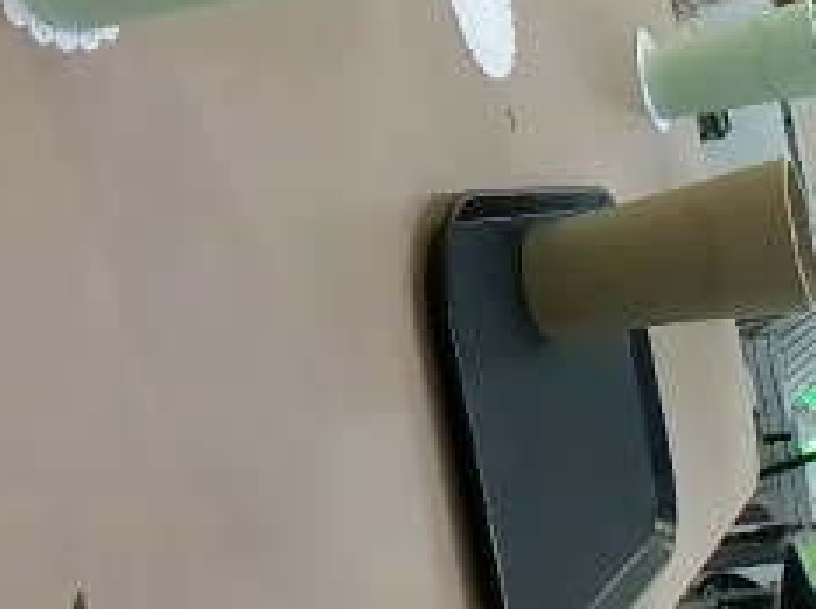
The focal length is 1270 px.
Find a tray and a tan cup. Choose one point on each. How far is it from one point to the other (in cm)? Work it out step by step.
Tray: pixel (558, 418), depth ≈ 71.1 cm
Tan cup: pixel (719, 246), depth ≈ 65.8 cm
Offset in the image plane ≈ 13.1 cm
Depth offset = 71.1 - 65.8 = 5.3 cm
Distance = √(offset in the image plane² + depth offset²) = √(13.1² + 5.3²) = 14.1 cm
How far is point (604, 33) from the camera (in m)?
1.02
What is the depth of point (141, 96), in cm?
42.3
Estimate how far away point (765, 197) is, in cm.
65.5
